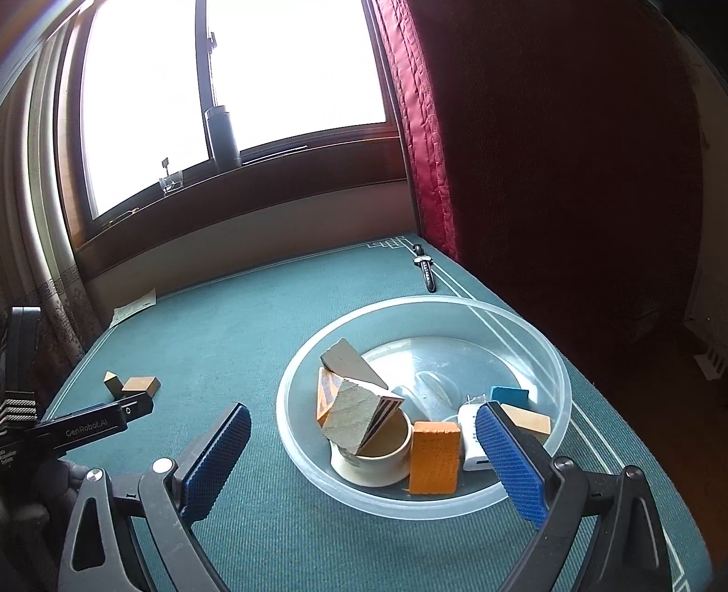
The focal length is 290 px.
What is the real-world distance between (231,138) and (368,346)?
0.644 meters

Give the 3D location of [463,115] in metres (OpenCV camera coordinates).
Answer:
(0.159, -0.298, 0.376)

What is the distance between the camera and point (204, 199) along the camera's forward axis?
0.597 meters

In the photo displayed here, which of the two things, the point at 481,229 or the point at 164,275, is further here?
the point at 164,275

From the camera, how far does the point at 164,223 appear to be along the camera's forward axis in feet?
1.947

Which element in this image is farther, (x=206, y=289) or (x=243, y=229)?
(x=243, y=229)

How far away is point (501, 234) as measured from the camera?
1.495 feet

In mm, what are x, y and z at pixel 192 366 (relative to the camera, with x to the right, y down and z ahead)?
(-224, 86, 315)

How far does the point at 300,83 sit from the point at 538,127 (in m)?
0.637

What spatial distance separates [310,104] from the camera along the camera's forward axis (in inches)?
26.71

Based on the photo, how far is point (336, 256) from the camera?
0.580m

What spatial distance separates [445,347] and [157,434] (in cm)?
31.9

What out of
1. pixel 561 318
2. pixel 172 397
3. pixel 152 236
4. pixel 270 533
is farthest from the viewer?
pixel 152 236

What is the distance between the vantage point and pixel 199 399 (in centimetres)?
25.8

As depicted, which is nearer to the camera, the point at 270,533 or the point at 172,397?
the point at 270,533

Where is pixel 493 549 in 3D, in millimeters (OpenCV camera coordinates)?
(76, 144, 102)

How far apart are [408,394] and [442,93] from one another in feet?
1.446

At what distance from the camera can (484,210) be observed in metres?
0.439

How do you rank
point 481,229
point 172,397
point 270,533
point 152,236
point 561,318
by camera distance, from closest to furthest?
point 270,533 < point 172,397 < point 481,229 < point 561,318 < point 152,236

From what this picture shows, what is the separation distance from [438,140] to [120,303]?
0.924m

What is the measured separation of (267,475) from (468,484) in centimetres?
14.6

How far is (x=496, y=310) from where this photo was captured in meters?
0.265

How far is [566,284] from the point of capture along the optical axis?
518 millimetres
